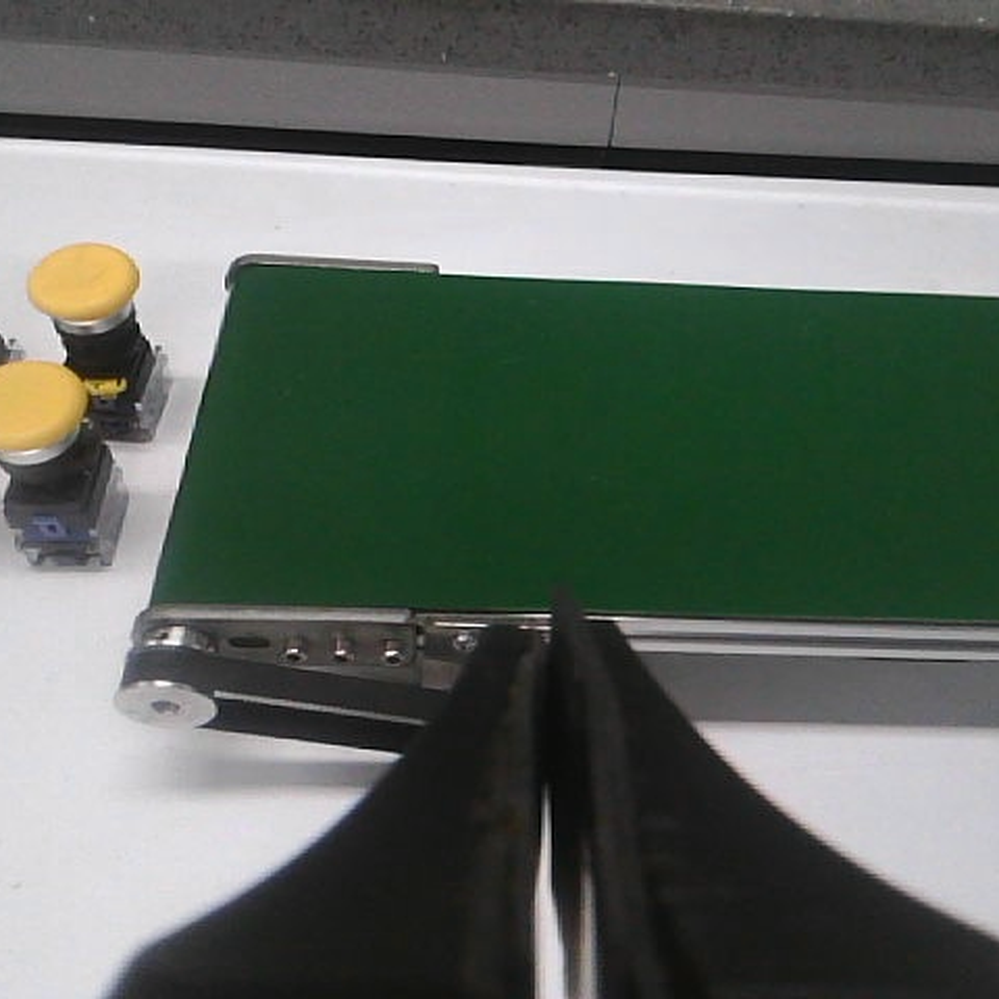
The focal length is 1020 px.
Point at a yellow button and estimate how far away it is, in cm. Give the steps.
Location: (86, 282)
Opposite edges: (28, 283), (138, 283)
Size in pixels = 138 − 28 = 110 px
Real size ≈ 3.8 cm
Distance from the camera = focal length × real size ÷ size in pixels = 1020 × 3.8 ÷ 110 = 35.2 cm
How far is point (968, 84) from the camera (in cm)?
53.3
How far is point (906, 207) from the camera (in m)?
0.567
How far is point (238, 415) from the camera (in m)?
0.348
